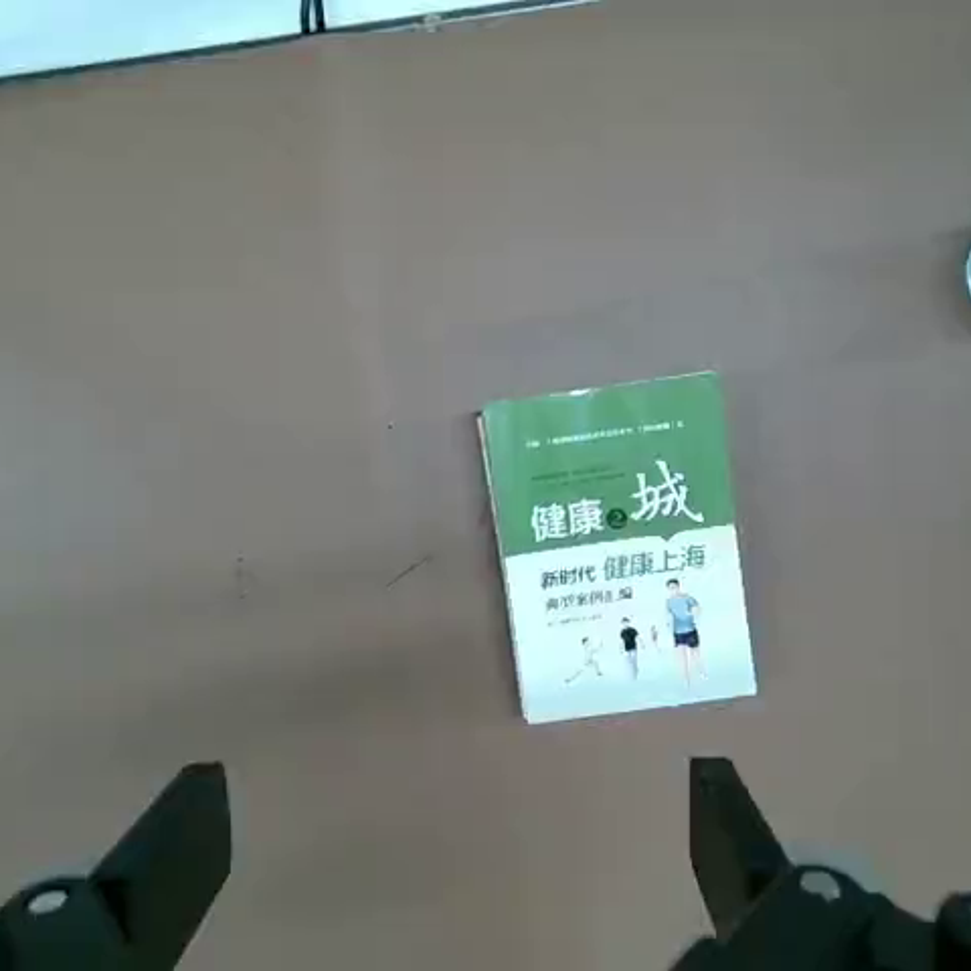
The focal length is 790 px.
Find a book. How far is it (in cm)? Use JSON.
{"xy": [607, 476], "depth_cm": 57.4}
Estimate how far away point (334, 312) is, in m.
0.607
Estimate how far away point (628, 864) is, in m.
0.627
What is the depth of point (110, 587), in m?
0.612
